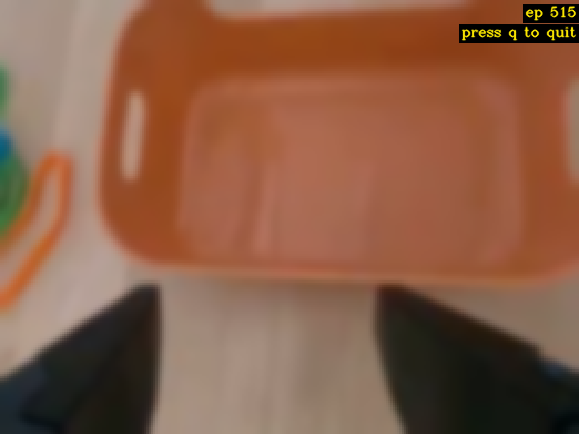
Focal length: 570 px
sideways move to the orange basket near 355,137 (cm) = 4.5 to the right
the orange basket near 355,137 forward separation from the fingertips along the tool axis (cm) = 13.0
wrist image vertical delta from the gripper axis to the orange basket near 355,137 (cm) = 0.9 up
